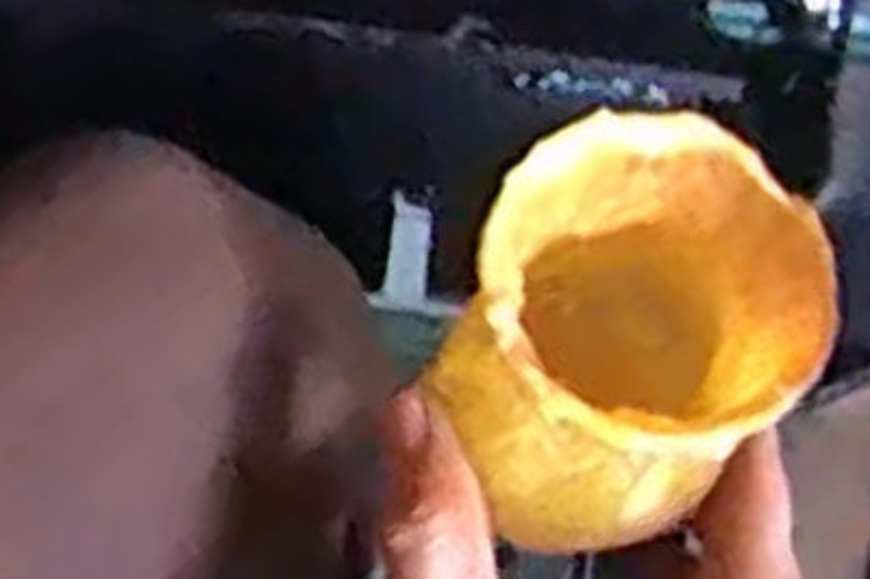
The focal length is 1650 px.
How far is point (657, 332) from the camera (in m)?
0.276
